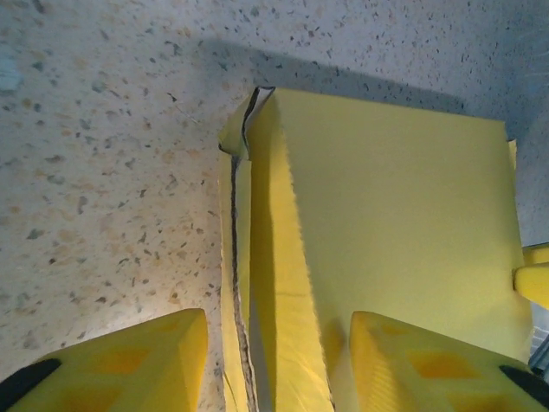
[request] For this image, determine the depth of the surface at (31, 197). [centimeters]
[reply] 8.8 centimeters
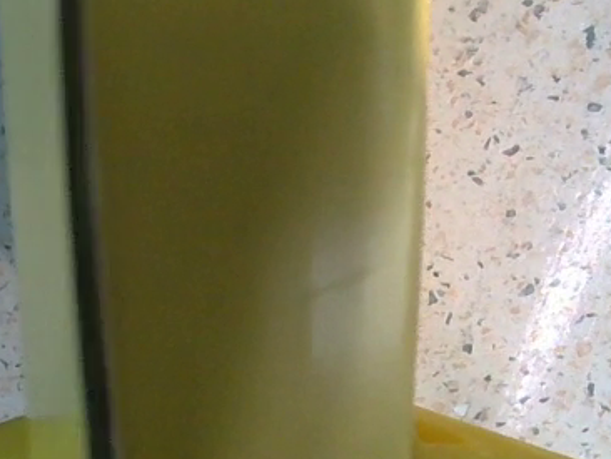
[request] For this image, determine the depth of the surface at (0, 319). [centimeters]
[reply] 19.5 centimeters
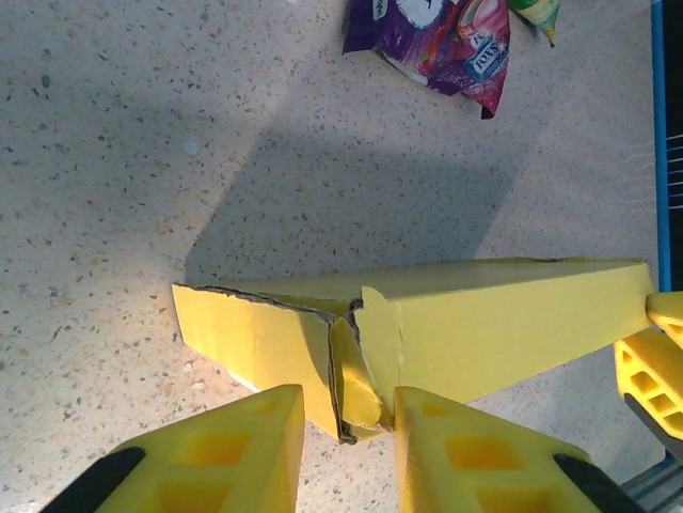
[request] For this image, determine the depth of the surface at (638, 65). [centimeters]
[reply] 57.2 centimeters
